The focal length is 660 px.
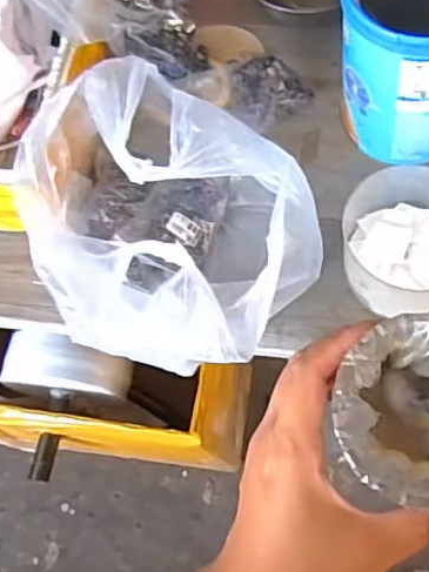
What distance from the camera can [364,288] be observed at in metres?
0.55

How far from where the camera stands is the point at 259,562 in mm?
293

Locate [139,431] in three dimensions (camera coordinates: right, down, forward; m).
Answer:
(-0.115, 0.228, 1.083)

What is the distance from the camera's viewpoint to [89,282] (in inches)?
22.09

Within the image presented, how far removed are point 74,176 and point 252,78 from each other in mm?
201

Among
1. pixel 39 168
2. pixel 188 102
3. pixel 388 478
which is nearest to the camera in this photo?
pixel 388 478

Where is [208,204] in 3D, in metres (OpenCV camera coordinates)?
(-0.005, -0.076, 0.615)

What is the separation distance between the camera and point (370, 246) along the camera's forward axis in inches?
22.53

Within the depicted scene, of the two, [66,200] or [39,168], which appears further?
[66,200]

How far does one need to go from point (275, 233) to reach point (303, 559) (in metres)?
0.27

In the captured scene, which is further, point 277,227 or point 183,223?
point 183,223

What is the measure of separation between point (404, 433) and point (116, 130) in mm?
289

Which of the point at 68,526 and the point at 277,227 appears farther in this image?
the point at 68,526

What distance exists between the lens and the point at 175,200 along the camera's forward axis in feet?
2.00

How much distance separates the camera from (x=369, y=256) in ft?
1.87

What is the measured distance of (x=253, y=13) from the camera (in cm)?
73.0

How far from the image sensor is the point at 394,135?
1.897 feet

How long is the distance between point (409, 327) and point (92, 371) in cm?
79.6

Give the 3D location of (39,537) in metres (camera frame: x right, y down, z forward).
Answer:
(-0.323, 0.469, 1.322)

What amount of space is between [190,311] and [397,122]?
24.5 centimetres

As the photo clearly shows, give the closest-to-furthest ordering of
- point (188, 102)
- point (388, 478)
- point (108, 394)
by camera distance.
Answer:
point (388, 478) < point (188, 102) < point (108, 394)

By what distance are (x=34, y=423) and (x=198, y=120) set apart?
0.71m

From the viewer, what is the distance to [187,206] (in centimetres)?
61.0
